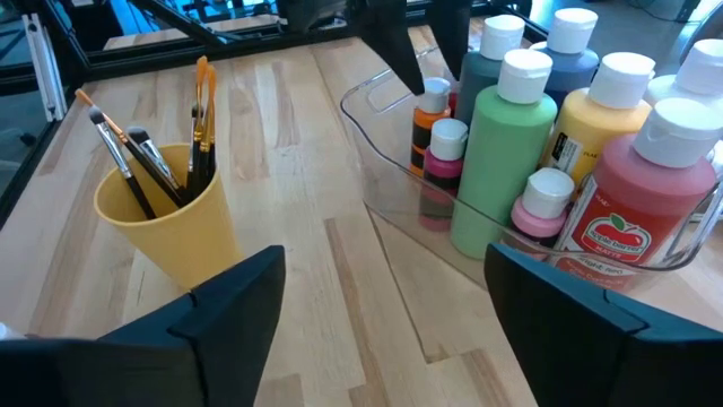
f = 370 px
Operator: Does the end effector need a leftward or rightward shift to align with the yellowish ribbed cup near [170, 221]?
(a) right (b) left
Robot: b
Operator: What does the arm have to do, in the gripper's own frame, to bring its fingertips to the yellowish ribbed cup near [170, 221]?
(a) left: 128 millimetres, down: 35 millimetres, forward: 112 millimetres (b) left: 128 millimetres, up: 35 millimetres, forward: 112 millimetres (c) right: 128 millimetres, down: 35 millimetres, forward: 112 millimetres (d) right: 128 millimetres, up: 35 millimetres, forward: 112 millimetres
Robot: a
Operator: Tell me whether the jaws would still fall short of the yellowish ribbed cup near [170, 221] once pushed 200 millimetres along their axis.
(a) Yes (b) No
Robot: b
